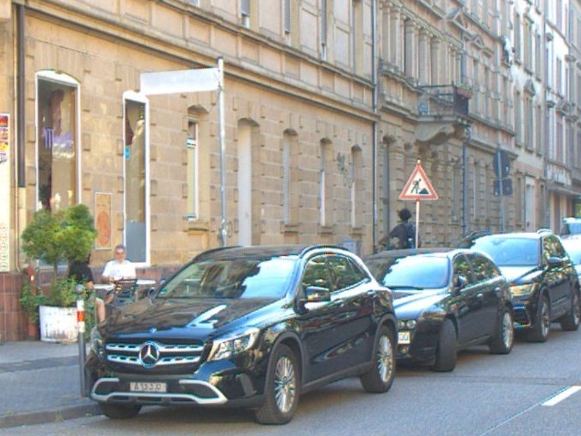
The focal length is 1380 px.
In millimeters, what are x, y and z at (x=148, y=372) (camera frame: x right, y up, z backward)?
(-1192, -1234, -11495)

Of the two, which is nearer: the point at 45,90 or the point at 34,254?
the point at 34,254

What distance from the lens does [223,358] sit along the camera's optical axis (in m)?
11.7

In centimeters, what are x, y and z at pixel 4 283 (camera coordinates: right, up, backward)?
(-397, -87, -1895)

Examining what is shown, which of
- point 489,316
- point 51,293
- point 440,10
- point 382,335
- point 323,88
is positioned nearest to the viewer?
point 382,335

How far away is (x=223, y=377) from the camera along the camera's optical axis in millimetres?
11490

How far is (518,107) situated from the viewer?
6410 cm

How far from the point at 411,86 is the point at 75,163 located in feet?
73.1

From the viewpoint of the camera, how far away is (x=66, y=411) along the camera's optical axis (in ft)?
41.9

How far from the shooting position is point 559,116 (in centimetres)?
7669

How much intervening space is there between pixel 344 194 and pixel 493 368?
62.4 ft

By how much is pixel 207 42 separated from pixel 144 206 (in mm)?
4156

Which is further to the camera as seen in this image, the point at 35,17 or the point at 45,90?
the point at 45,90

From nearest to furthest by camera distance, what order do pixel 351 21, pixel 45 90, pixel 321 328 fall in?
pixel 321 328 < pixel 45 90 < pixel 351 21

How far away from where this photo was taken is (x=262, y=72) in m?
29.0

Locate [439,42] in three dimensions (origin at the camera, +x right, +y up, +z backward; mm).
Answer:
(5071, 5703, -47349)

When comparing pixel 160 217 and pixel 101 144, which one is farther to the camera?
pixel 160 217

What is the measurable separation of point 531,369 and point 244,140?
45.9 ft

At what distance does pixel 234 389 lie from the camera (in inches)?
457

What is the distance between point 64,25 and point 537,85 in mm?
51750

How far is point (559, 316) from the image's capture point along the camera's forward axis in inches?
927

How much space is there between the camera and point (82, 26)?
69.5 ft

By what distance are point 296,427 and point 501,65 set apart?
48.2m
